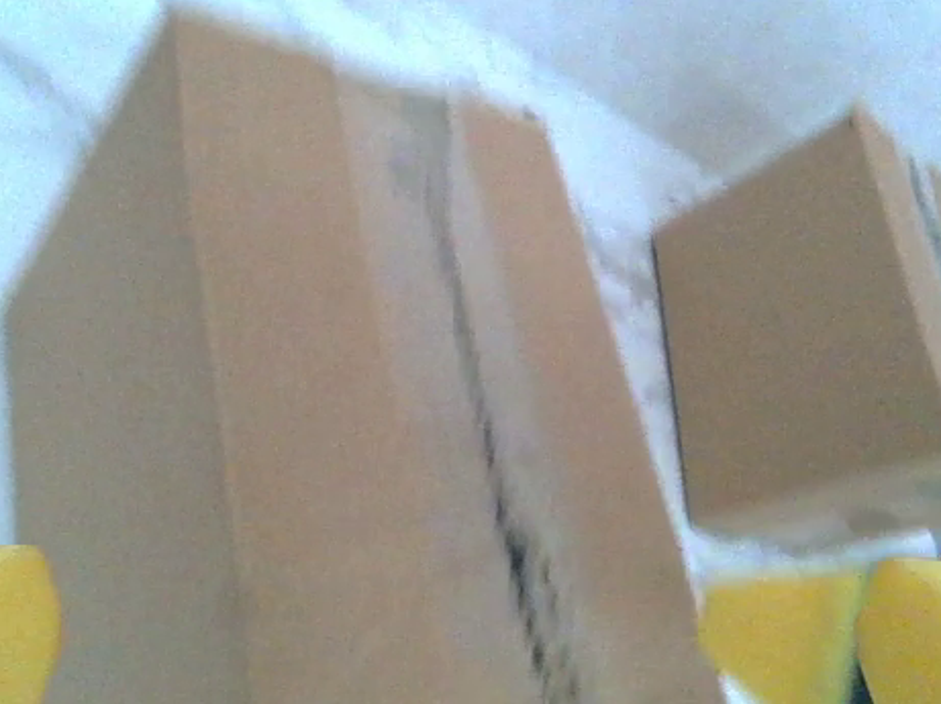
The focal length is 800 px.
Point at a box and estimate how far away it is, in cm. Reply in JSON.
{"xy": [341, 503], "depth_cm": 16.6}
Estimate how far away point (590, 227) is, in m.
0.566
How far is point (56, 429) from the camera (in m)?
0.239
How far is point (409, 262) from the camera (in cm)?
20.4
